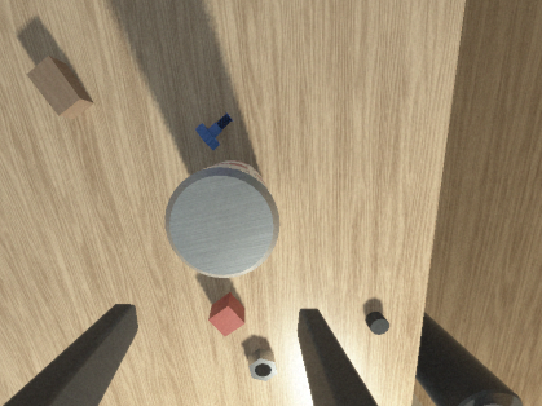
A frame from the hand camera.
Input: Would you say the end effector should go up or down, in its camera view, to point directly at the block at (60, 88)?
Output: up
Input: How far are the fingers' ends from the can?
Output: 6.0cm
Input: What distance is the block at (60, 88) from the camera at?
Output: 20.9cm
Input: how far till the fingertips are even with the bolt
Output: 16.2cm
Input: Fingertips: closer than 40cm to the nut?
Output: yep
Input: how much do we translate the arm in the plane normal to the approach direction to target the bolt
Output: 1.9cm to the left, then 7.3cm up
